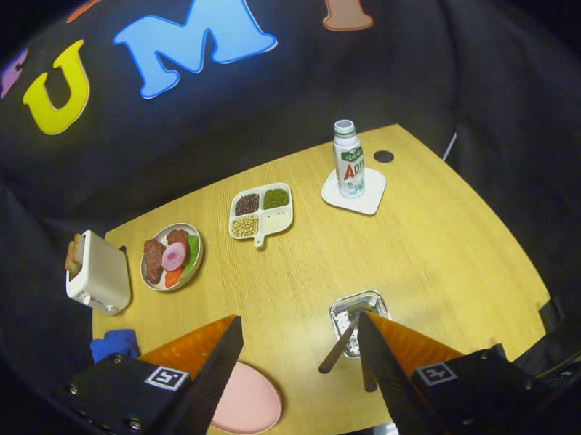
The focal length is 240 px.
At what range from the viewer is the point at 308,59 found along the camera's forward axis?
0.512m

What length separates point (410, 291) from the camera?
36.2 cm

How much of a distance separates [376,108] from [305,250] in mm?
574

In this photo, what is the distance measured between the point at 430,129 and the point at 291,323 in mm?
895

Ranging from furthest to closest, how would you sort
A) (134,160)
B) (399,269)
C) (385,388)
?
(134,160)
(399,269)
(385,388)

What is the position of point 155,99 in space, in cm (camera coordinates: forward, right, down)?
(49.2, -36.5, -36.7)

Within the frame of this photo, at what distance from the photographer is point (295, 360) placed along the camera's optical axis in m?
0.329

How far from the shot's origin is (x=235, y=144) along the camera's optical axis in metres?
0.673

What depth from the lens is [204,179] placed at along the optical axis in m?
0.736

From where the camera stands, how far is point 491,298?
0.293 m

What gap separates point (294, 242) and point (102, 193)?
707mm

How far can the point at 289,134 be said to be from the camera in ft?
2.262

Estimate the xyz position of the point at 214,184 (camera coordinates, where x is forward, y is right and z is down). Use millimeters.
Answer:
(741, -248, -123)

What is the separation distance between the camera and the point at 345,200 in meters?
0.551

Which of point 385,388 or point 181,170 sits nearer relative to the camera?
point 385,388

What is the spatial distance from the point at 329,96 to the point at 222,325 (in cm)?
70.5

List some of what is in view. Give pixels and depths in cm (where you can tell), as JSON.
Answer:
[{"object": "wire cutlery holder", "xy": [342, 322]}, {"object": "blue cloth", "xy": [115, 343]}, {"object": "wooden table", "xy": [448, 261], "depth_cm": 37.7}, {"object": "bottle", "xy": [349, 160], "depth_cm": 46.0}, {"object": "pink plate", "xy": [248, 399], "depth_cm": 28.3}, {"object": "toaster", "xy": [97, 276]}]

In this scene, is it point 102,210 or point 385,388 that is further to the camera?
point 102,210
